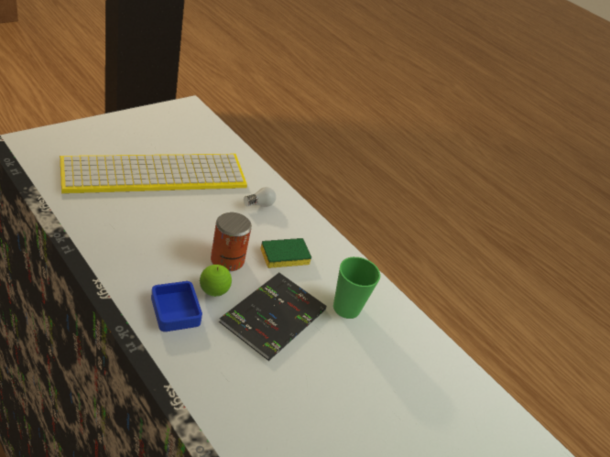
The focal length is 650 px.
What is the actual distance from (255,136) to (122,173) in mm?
1417

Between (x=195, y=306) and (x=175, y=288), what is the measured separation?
0.199ft

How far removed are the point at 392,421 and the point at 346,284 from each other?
269 mm

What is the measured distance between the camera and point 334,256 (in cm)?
148.2

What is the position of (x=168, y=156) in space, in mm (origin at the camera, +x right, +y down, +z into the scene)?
(-343, -181, 1614)

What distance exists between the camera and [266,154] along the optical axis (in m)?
2.81

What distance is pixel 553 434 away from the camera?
78.91 inches

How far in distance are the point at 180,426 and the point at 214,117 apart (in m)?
1.34

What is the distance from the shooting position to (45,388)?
976mm

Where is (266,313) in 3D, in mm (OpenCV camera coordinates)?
(-78, 170, 1295)

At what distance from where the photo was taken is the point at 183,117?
1783mm

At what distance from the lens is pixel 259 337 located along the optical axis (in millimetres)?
1247

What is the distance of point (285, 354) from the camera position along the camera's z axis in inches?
48.97

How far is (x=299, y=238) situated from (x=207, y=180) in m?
0.28

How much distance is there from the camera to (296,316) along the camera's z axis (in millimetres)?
1306

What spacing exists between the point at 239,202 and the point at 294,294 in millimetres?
316

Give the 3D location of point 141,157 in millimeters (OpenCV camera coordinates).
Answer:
(-402, -173, 1582)

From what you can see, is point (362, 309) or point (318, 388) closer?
point (318, 388)

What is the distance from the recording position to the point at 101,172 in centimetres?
150.9
